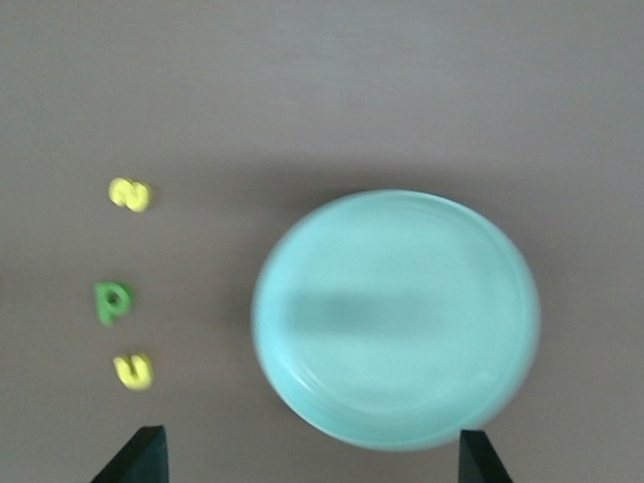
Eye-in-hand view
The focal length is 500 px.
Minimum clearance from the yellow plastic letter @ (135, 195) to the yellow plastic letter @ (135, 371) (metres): 0.112 metres
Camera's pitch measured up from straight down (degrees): 14°
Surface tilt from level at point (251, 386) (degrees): 0°
